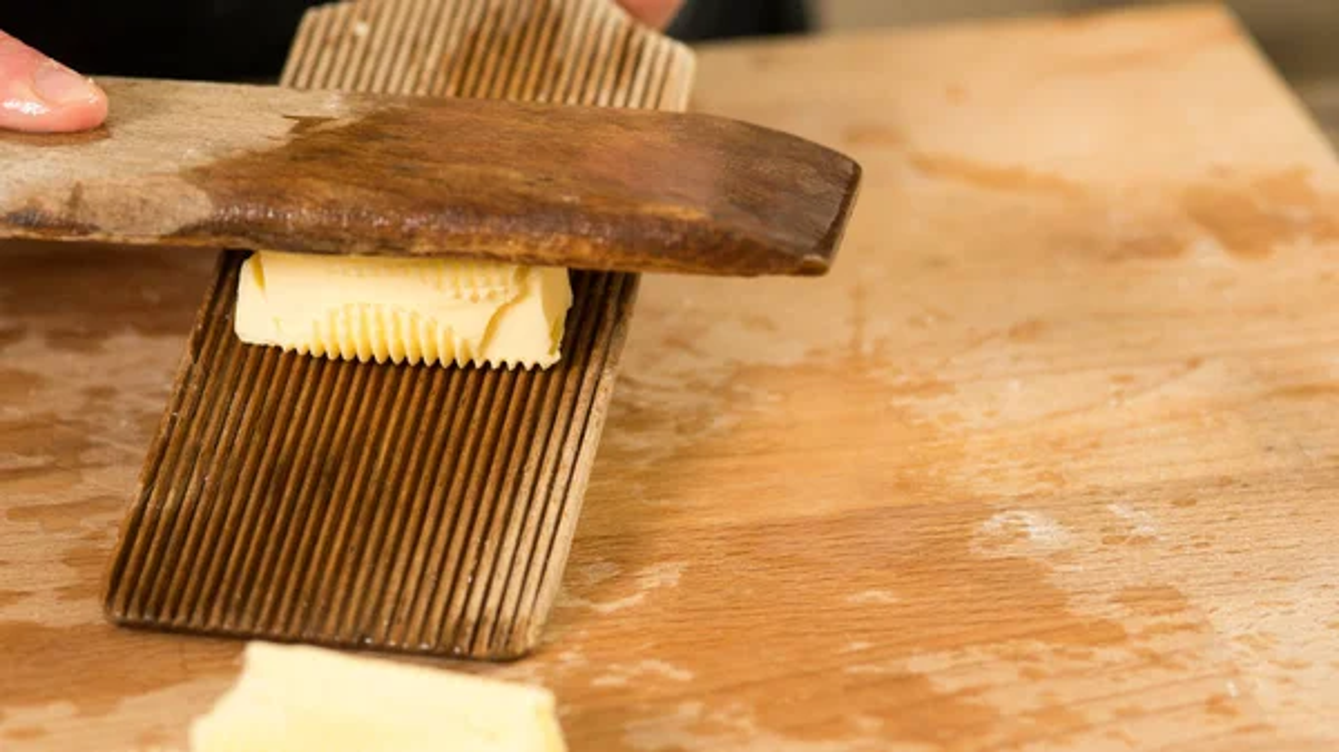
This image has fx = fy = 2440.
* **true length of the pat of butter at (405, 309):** 50 mm
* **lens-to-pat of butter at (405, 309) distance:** 373 mm
